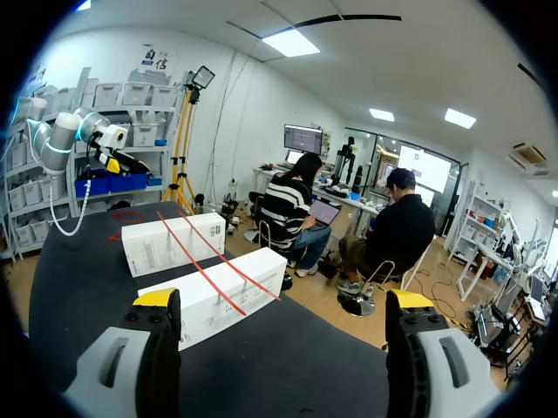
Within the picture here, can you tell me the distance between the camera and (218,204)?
2.934 meters

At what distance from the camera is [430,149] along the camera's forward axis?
3904 millimetres

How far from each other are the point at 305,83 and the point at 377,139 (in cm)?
299.7

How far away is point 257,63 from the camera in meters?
2.404

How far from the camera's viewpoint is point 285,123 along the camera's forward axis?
3484 millimetres

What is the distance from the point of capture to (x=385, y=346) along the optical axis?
0.940m

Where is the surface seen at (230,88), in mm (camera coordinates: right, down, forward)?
(-829, -1951, 2303)

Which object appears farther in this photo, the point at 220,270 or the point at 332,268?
the point at 332,268

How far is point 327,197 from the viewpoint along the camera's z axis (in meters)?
1.857

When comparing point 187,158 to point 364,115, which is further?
point 364,115

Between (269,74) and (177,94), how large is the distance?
206.0cm

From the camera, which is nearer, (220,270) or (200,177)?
(220,270)

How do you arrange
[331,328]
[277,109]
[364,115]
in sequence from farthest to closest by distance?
[364,115] → [277,109] → [331,328]

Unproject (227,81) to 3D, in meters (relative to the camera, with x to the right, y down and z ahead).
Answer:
(-0.861, -2.039, 2.211)

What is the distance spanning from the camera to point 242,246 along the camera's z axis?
2029 mm

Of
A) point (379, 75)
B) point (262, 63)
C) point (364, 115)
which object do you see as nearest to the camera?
point (379, 75)

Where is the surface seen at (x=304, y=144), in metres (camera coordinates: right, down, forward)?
(0.292, -0.961, 2.420)

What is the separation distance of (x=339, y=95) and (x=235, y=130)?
2553 millimetres

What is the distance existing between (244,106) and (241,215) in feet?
5.964

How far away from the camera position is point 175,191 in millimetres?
1872

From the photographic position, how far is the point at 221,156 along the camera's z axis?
2695mm

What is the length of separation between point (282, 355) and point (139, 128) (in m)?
1.952

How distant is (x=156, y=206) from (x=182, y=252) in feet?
1.466
